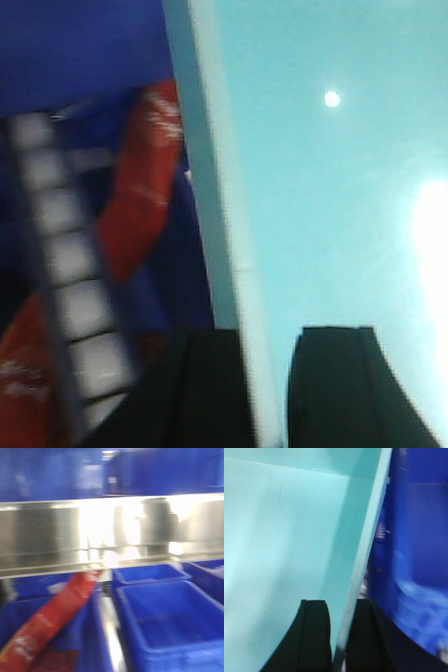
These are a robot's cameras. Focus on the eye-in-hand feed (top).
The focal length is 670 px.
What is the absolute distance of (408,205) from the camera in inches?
8.34

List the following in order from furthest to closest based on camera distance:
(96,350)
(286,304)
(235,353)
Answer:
(96,350)
(286,304)
(235,353)

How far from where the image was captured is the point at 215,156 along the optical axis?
128mm

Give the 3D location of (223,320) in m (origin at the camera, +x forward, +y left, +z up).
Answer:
(0.131, 0.000, -0.018)

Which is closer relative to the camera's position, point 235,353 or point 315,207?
point 235,353

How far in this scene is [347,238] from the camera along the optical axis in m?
0.206

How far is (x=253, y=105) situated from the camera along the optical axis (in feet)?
0.689

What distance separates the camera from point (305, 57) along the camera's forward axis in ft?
0.696

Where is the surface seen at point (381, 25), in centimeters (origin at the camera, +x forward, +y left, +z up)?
(22.0, -5.3, 6.7)

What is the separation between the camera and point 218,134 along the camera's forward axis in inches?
5.09

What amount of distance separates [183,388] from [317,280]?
113 mm

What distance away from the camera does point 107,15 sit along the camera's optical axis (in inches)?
17.46

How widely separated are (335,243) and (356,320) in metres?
0.024

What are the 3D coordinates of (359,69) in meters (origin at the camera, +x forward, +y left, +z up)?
(0.216, -0.044, 0.051)

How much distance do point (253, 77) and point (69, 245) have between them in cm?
27.2

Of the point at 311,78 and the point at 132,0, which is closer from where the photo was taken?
the point at 311,78

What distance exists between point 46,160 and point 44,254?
90mm

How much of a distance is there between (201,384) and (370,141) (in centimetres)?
13.5

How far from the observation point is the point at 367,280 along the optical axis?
8.05 inches

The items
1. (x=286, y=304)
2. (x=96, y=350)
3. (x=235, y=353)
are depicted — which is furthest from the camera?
(x=96, y=350)

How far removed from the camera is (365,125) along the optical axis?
214 mm

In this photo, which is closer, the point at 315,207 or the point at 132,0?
the point at 315,207

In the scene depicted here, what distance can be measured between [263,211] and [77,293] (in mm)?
246
